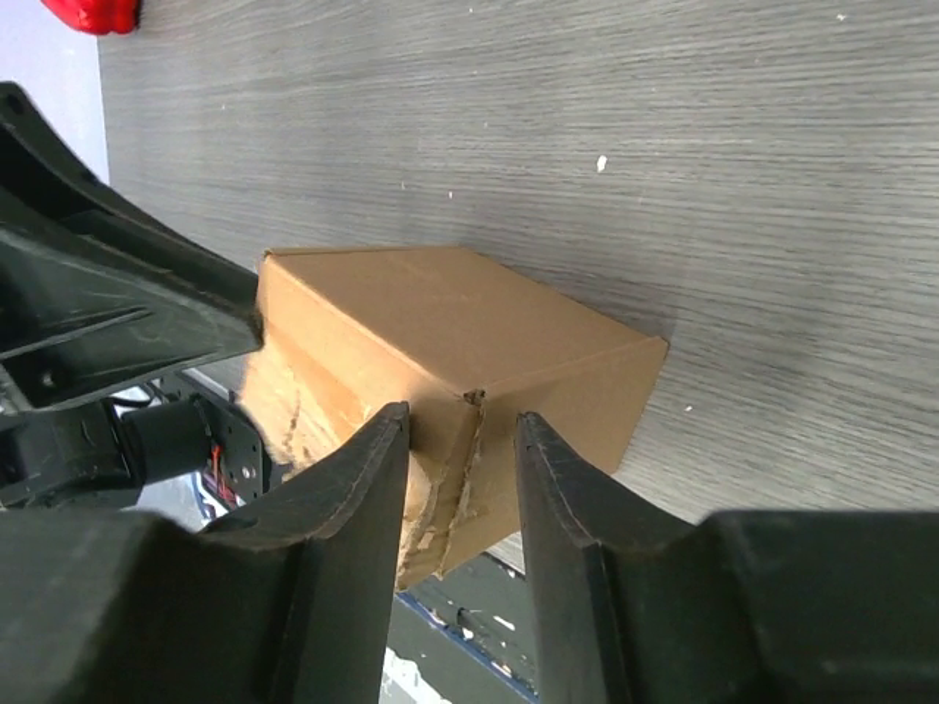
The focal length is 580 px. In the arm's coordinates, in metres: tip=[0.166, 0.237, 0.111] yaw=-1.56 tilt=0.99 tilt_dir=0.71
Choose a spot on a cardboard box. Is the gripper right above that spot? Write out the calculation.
Cardboard box: at (437, 329)
Going straight down, the gripper lands at: (461, 420)
Gap right in the picture ≈ -0.023 m
Gap up in the picture ≈ 0.020 m
Picture right, in the arm's axes = (cos(yaw), sin(yaw)) = (cos(-1.56), sin(-1.56)) = (0.011, -1.000)
Picture up, in the arm's axes = (-sin(yaw), cos(yaw)) = (1.000, 0.011)
Move = gap right · picture right + gap up · picture up = -0.023 · (0.011, -1.000) + 0.020 · (1.000, 0.011) = (0.020, 0.023) m
Target = tip + move = (0.166, 0.237) + (0.020, 0.023) = (0.186, 0.260) m
Distance to move = √(0.020² + 0.023²) = 0.030 m
Lined up (within 0.02 m)? 0.030 ≥ 0.02, so no
